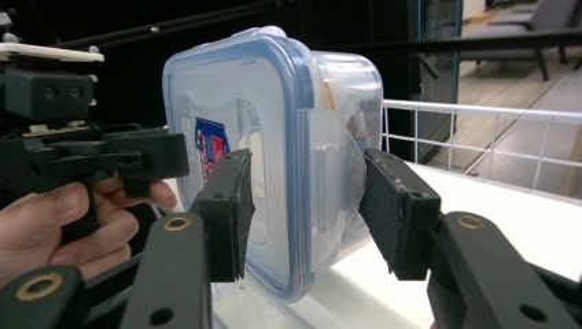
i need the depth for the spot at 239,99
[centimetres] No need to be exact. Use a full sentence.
The spot at 239,99 lies at roughly 11 centimetres from the camera.
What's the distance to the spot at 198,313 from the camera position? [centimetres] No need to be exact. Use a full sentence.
From where the picture was taken, the spot at 198,313 is about 4 centimetres away.
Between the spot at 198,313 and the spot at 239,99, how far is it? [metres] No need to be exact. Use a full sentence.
The distance from the spot at 239,99 to the spot at 198,313 is 0.08 metres.
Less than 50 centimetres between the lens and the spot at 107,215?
Yes.
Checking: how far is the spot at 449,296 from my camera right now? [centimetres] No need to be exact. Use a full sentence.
In this image, the depth of the spot at 449,296 is roughly 7 centimetres.
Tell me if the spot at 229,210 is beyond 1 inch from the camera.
Yes.
